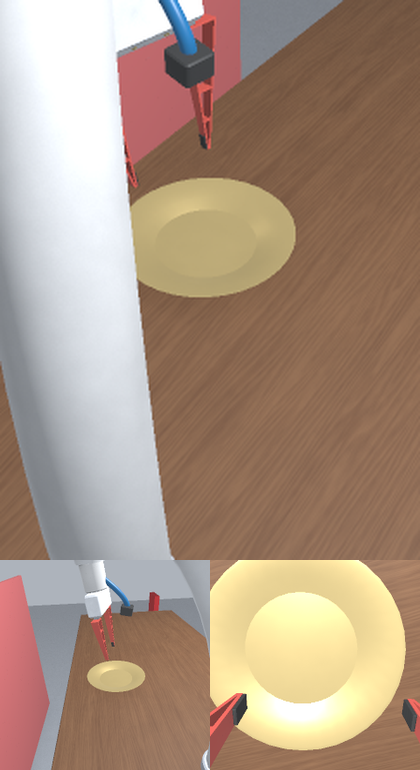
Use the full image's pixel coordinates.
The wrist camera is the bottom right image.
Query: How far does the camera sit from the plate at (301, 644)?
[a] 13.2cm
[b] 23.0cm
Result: b
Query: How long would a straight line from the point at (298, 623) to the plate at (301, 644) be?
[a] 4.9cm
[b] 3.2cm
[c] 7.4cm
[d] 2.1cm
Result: d
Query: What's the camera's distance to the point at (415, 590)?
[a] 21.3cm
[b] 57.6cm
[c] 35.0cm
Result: a
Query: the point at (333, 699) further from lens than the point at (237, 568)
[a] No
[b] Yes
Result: b
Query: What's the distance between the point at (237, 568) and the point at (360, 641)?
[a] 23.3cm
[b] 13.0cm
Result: b
